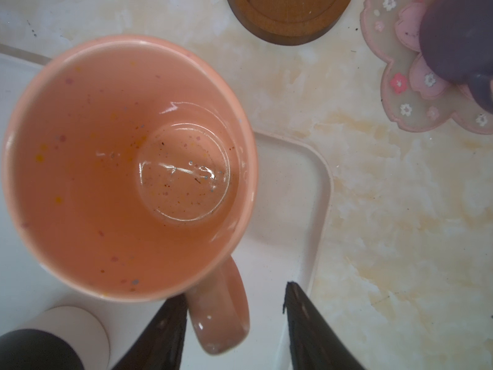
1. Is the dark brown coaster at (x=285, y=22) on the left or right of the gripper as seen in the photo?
right
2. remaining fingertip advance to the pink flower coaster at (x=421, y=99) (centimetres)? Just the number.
12.5
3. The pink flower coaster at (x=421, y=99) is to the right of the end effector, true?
Yes
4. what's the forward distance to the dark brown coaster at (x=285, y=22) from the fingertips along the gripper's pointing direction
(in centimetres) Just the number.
13.9
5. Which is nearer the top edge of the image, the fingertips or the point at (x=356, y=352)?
The fingertips
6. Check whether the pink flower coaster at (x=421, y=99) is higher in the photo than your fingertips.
Yes
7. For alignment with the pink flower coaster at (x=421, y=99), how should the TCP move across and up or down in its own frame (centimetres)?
15.8 right; 6.6 up
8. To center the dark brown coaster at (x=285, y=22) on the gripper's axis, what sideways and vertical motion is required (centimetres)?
4.0 right; 11.9 up
